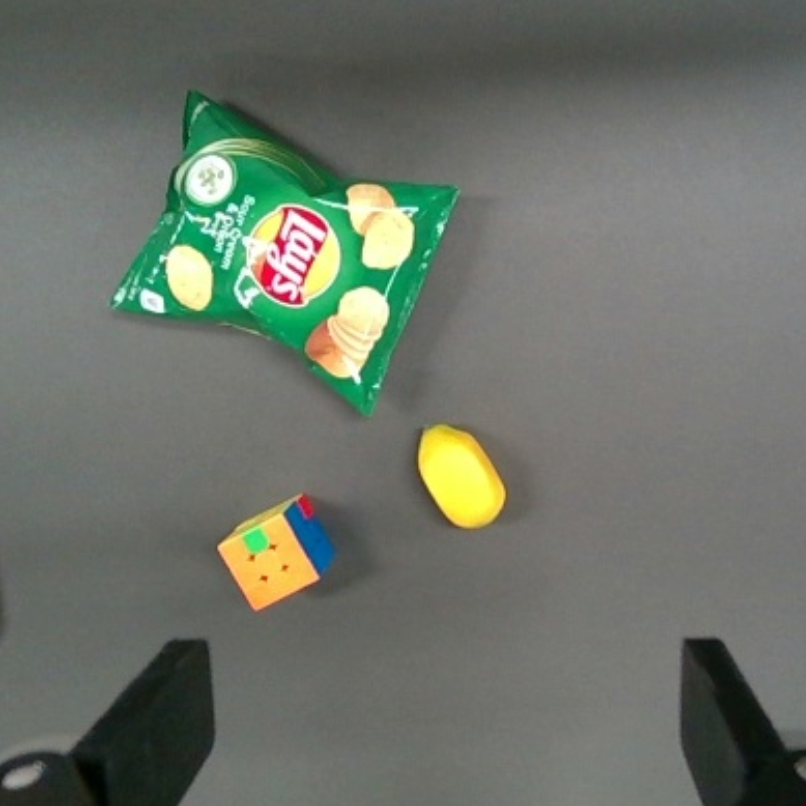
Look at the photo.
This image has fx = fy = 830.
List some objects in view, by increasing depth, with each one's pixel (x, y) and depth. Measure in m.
green chip bag: [253, 235], 0.522 m
colorful puzzle cube: [280, 552], 0.552 m
yellow plastic object: [456, 471], 0.556 m

